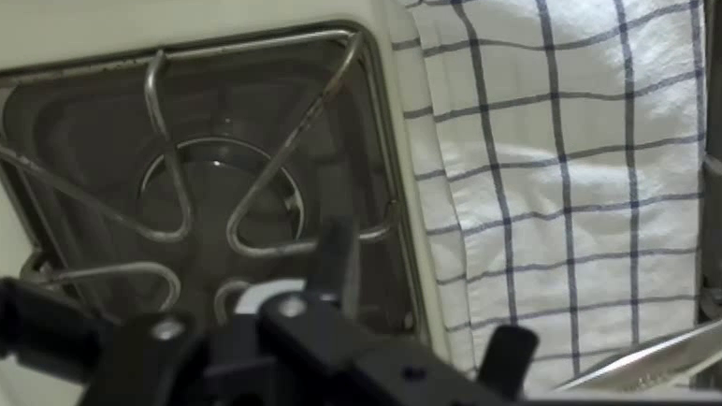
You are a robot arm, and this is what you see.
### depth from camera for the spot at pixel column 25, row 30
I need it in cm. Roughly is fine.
Its depth is about 35 cm.

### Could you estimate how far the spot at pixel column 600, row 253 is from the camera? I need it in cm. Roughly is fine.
It's about 41 cm away.

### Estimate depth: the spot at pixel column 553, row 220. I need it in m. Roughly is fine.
About 0.40 m from the camera.

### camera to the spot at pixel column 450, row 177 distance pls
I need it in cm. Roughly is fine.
Roughly 38 cm from the viewpoint.

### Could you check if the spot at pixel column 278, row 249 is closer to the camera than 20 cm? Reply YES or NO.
NO.

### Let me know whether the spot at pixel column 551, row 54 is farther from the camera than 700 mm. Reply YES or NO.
NO.

